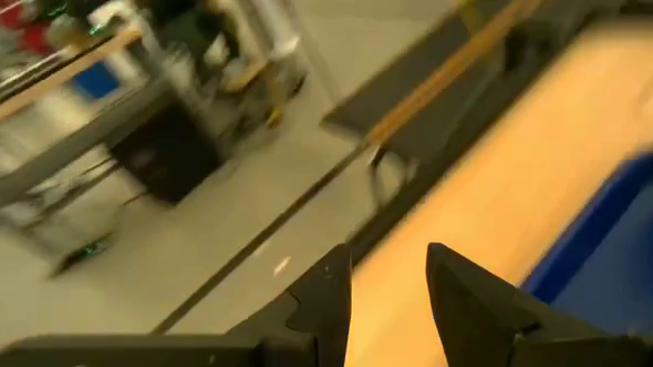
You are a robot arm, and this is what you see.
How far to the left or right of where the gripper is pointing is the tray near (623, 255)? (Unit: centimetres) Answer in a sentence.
The horizontal offset in the image from the tool tip to the tray near (623, 255) is 19 cm to the right.
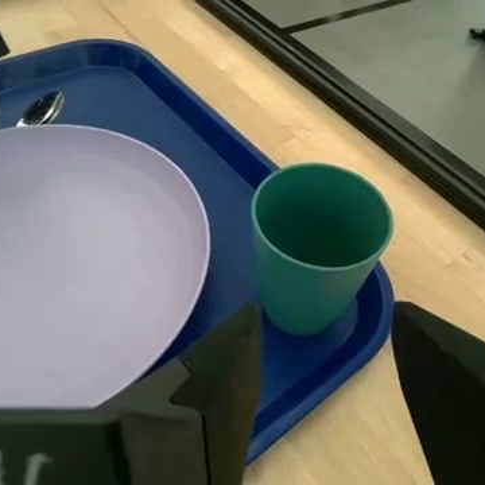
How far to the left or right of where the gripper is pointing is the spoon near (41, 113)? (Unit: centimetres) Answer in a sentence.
The horizontal offset in the image from the tool tip to the spoon near (41, 113) is 23 cm to the left.
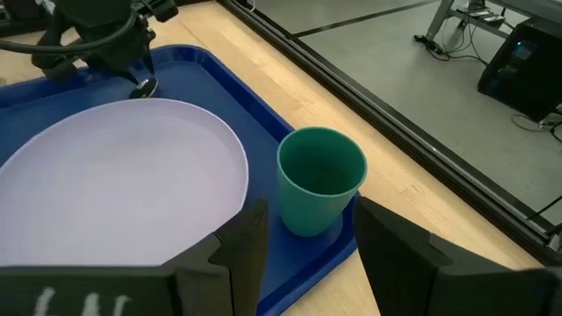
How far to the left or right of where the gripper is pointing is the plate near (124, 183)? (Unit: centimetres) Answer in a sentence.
The horizontal offset in the image from the tool tip to the plate near (124, 183) is 19 cm to the left.
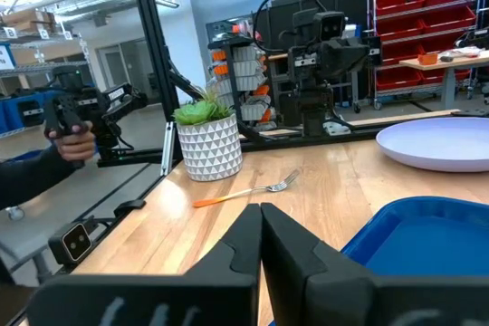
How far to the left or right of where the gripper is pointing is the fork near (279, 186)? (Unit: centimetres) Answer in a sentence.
The horizontal offset in the image from the tool tip to the fork near (279, 186) is 8 cm to the right.
